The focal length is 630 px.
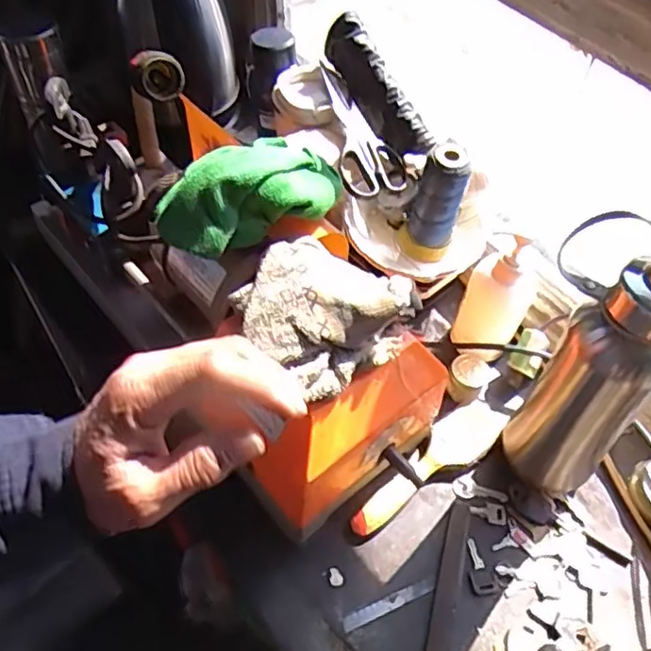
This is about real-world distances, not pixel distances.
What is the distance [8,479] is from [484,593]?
0.380m

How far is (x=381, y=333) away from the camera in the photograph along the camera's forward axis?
457mm

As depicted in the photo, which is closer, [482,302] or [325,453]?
[325,453]

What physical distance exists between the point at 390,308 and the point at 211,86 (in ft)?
1.278

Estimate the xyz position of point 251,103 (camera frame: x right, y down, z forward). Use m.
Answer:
(-0.087, -0.262, 0.749)

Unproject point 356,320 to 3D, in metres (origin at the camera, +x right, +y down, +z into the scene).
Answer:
(0.020, -0.003, 0.422)

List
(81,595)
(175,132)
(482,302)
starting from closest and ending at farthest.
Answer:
(482,302) → (175,132) → (81,595)

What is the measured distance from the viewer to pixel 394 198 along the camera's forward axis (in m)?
0.640

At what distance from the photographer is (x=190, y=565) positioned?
118.7cm

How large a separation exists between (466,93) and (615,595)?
556mm

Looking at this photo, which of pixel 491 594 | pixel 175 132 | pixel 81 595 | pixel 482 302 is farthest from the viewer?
pixel 81 595

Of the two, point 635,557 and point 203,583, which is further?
point 203,583

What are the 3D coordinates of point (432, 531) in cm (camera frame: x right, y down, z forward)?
(9.2, 17.7, 54.6)

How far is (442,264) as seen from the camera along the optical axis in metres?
0.618

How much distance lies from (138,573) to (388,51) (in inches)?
37.28

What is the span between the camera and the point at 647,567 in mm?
546

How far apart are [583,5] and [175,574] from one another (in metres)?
1.114

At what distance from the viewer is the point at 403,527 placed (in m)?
0.546

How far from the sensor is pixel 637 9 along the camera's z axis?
40.7cm

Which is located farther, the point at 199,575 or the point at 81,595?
the point at 199,575

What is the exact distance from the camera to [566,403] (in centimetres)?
49.5

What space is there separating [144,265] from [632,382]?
1.377 ft

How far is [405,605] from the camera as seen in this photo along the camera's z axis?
51.2 centimetres
